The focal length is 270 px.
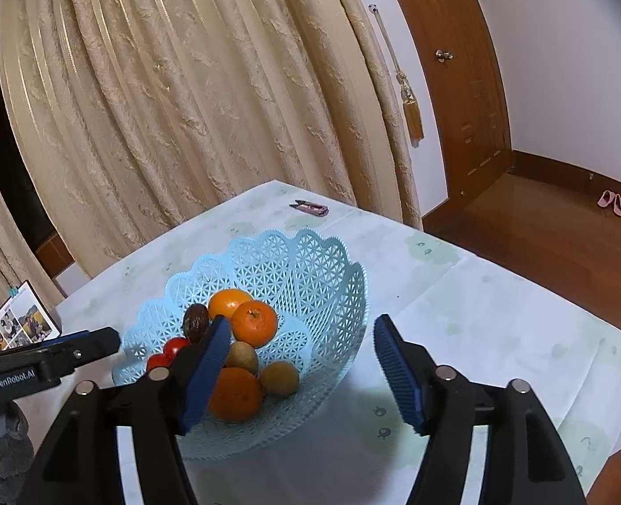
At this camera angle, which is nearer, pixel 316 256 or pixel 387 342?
pixel 387 342

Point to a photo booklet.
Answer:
(14, 320)

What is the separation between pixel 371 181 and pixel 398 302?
782 mm

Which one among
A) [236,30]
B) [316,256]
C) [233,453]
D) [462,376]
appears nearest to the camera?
[462,376]

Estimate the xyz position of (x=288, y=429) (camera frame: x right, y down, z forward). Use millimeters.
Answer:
(-9, 78, 102)

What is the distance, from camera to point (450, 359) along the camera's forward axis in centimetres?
15.4

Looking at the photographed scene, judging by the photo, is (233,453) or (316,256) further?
(316,256)

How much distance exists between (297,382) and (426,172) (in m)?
1.337

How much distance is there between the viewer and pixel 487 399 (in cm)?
6.4

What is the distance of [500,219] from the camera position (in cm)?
136.6

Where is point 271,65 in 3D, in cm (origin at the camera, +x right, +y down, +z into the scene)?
(-11.3, -56.9, 68.2)

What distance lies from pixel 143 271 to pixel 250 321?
0.370 meters

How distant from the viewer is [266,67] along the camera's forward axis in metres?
0.671

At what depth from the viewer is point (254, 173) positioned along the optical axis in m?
0.850

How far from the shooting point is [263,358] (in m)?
0.206

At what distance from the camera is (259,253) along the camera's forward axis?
271 millimetres

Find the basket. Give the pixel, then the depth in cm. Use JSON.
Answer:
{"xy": [316, 271], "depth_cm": 23.6}

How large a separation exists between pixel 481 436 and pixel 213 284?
10.59 inches

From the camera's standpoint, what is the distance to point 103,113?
54.8 centimetres
